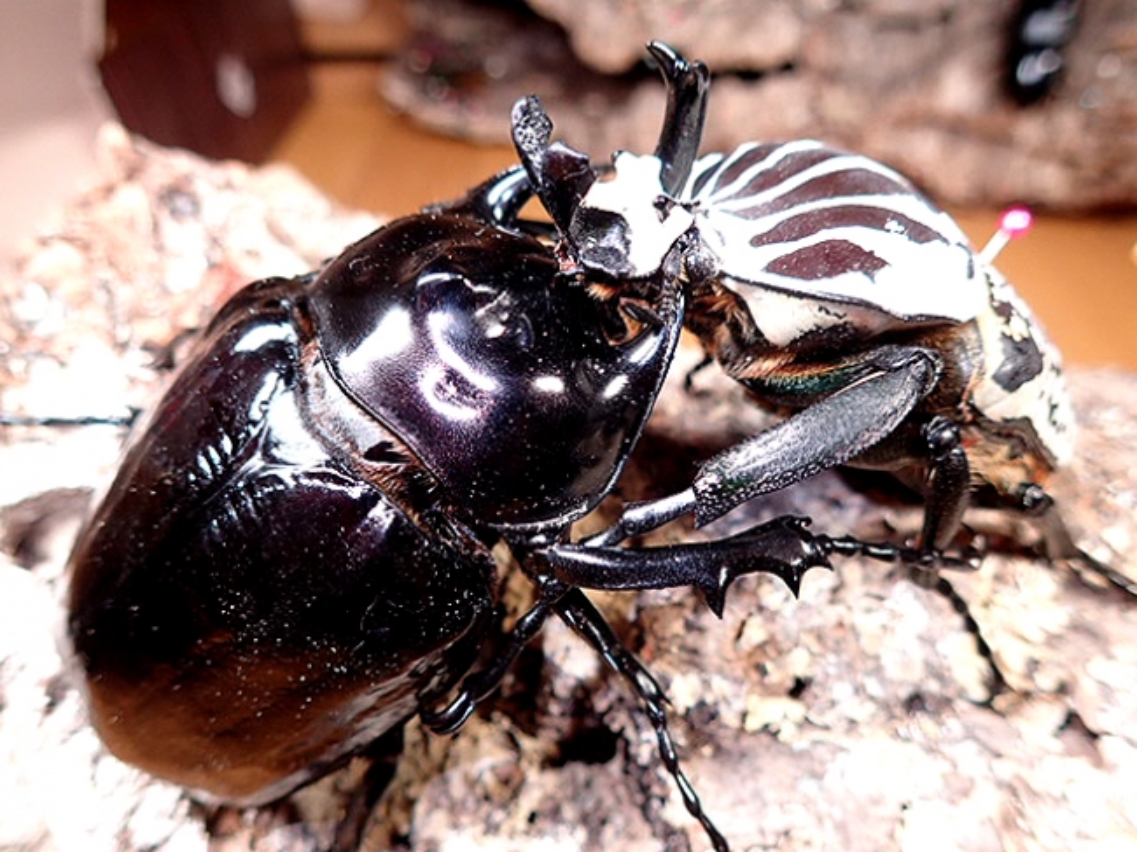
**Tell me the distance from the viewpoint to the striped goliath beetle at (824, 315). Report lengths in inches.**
6.1

